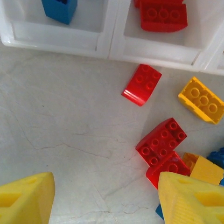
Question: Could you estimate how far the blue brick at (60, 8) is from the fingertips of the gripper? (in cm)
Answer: roughly 20.1 cm

